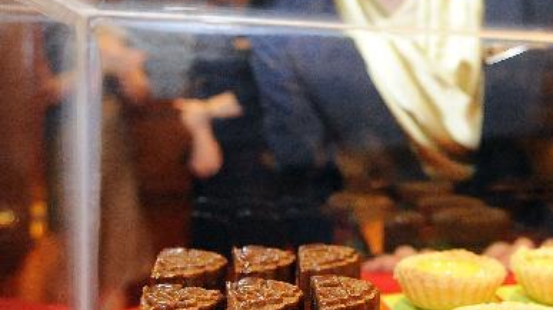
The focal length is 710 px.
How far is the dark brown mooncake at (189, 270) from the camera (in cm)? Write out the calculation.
Edges: (152, 265), (228, 272)
Real span: about 4.4 cm
Span in the image = sqrt((228 - 152)^2 + (272 - 265)^2) = 76 px
Depth = focal length * real span / span in the image = 710 * 4.4 / 76 = 41.1 cm
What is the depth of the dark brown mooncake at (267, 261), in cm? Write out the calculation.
Edges: (231, 261), (296, 265)
Real span: about 3.9 cm
Span in the image = sqrt((296 - 231)^2 + (265 - 261)^2) = 65 px
Depth = focal length * real span / span in the image = 710 * 3.9 / 65 = 42.6 cm
